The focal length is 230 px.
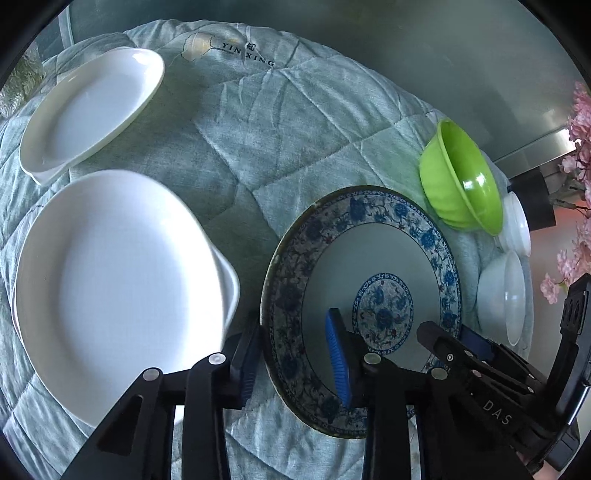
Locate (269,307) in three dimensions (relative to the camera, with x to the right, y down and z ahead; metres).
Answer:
(-0.013, 0.024, 0.107)

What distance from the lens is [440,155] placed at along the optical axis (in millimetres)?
145

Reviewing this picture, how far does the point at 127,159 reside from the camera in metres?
0.110

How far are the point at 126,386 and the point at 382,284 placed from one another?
179 mm

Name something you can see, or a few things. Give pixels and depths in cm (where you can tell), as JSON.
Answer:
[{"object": "dark box", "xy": [535, 199]}, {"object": "blue-and-white patterned plate", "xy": [369, 266], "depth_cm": 14.4}, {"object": "pale green quilt", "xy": [258, 122], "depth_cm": 14.6}]

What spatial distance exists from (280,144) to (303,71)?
110mm

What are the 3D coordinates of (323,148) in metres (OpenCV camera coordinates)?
(0.021, -0.083, 0.160)

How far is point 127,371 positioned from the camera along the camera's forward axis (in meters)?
0.091

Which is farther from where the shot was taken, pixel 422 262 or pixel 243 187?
pixel 422 262

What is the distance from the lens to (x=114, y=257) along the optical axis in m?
0.101

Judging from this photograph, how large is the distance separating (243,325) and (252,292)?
0.064 ft

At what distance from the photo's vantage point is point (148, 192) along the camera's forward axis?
97mm

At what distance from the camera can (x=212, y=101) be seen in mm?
137

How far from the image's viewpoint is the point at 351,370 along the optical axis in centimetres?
7.1

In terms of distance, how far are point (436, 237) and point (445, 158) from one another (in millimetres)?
66

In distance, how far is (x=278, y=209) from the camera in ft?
0.455

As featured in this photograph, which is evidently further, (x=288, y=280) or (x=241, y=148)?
(x=241, y=148)

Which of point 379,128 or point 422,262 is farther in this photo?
point 379,128
